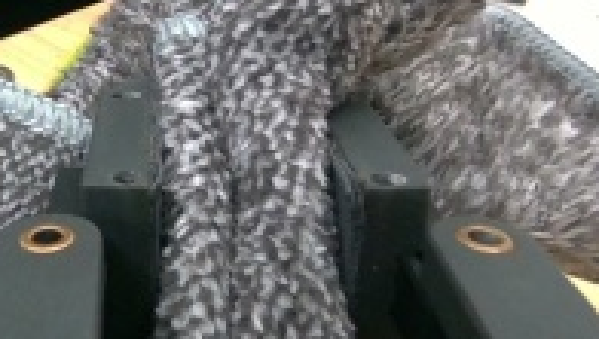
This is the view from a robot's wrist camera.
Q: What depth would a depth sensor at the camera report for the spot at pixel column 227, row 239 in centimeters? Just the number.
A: 8.0
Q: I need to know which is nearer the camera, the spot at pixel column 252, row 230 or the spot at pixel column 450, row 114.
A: spot at pixel column 252, row 230
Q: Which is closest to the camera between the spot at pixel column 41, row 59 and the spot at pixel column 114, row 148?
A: spot at pixel column 114, row 148
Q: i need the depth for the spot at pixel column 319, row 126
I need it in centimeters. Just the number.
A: 8.7
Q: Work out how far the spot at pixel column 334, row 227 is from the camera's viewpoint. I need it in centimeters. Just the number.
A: 8.3
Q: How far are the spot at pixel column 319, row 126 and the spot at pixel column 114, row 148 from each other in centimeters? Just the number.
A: 2.6
